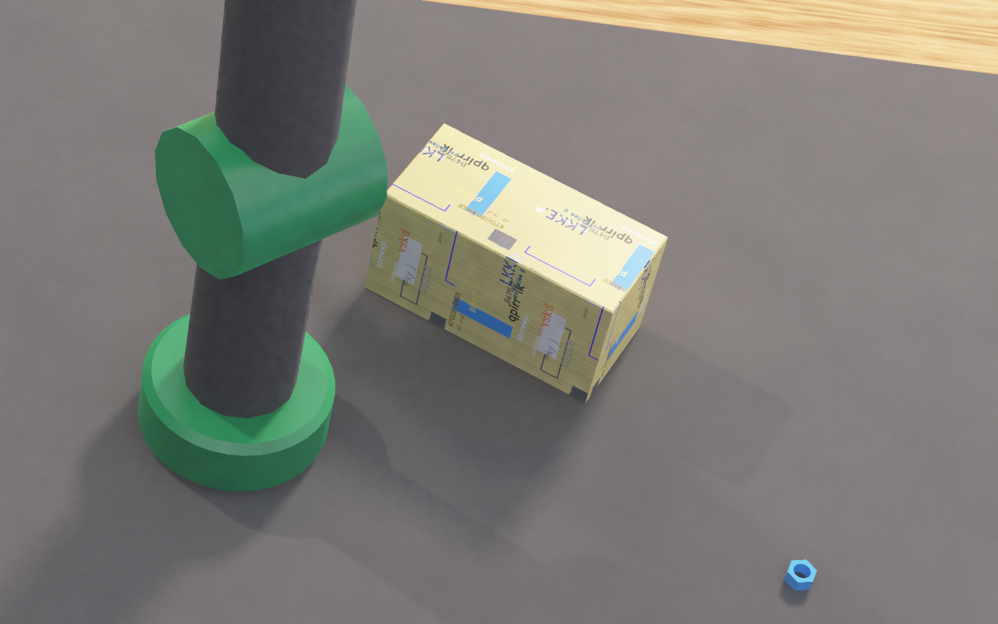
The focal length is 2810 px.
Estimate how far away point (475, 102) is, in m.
1.516
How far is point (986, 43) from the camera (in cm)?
285.9
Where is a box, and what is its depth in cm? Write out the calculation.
Pixel: (514, 261)
Opposite edges: (471, 342), (553, 179)
Span in the image = √((553 - 471)² + (342 - 179)²) = 182 px
Actual span ≈ 9.1 cm
Distance = focal length × actual span / span in the image = 2810 × 9.1 / 182 = 140.5 cm
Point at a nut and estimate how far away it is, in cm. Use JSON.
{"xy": [803, 569], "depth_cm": 133.9}
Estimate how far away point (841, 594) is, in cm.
133.7
